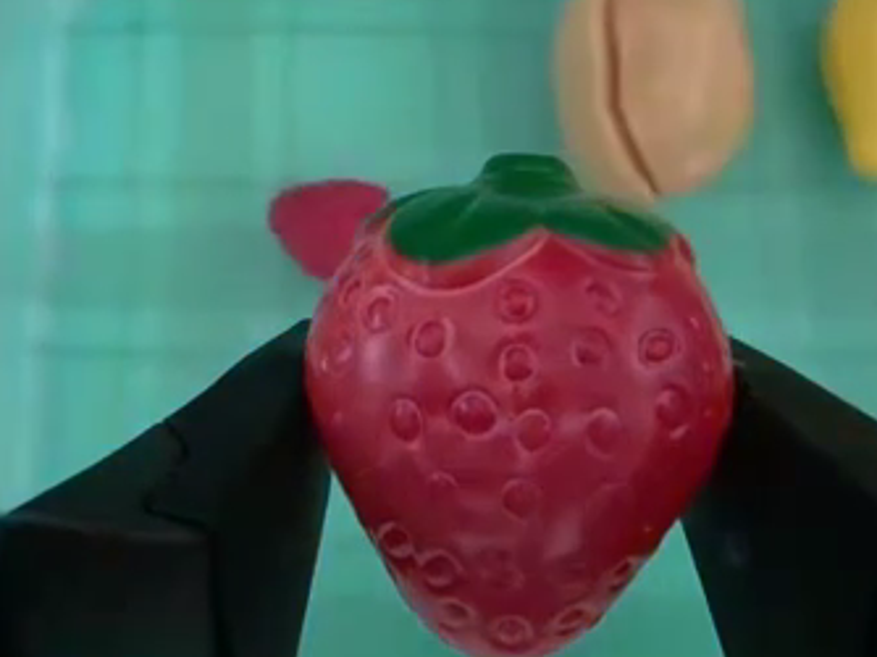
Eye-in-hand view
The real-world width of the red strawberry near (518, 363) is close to 4 centimetres.
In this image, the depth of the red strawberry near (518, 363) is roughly 7 centimetres.
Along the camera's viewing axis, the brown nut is 16 centimetres out.
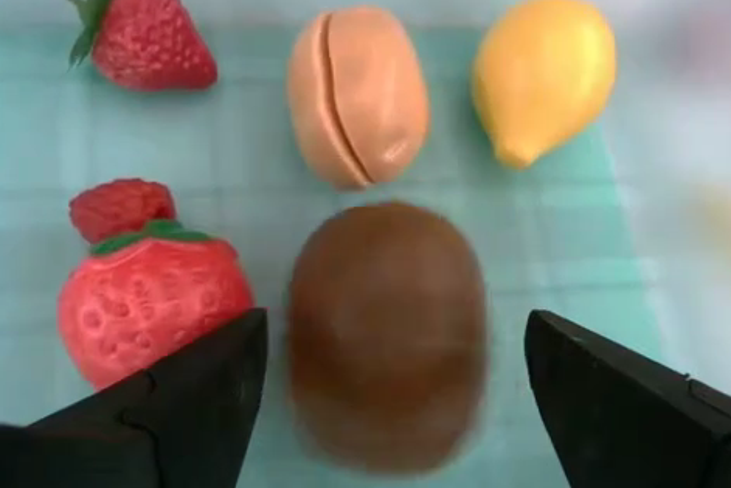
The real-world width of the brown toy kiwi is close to 5 centimetres.
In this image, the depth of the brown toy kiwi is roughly 11 centimetres.
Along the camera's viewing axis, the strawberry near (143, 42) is 14 centimetres out.
